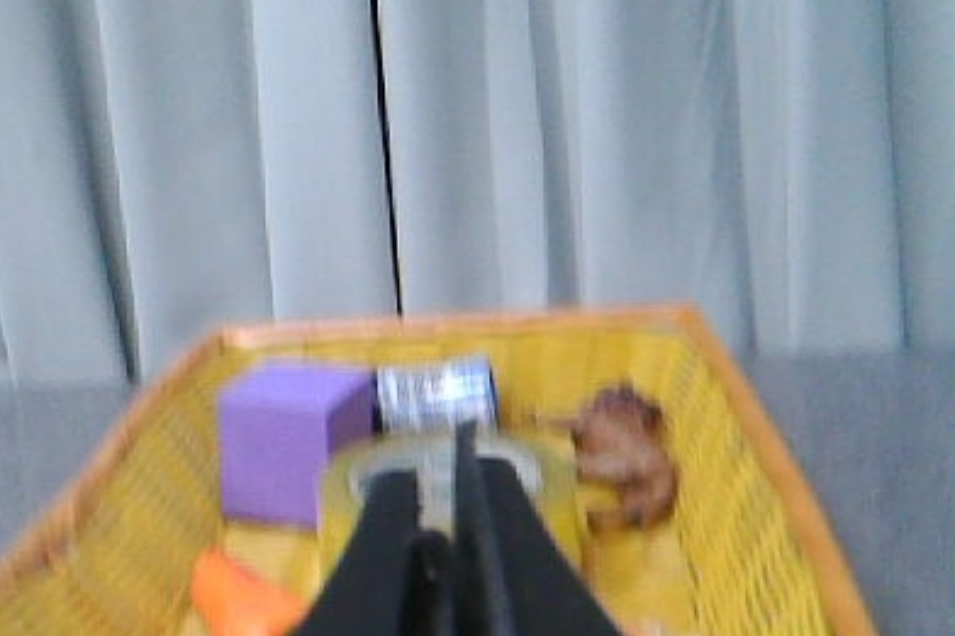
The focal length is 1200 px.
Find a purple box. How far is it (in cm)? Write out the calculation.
Pixel: (288, 415)
Edge pixels: (286, 523), (298, 365)
Size in pixels = sqrt((298 - 286)^2 + (523 - 365)^2) = 158 px
Actual size ≈ 7.9 cm
Distance = focal length * actual size / size in pixels = 1200 * 7.9 / 158 = 60.0 cm
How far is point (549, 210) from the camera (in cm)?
81.3
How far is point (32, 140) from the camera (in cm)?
81.3
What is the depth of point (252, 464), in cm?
57.4
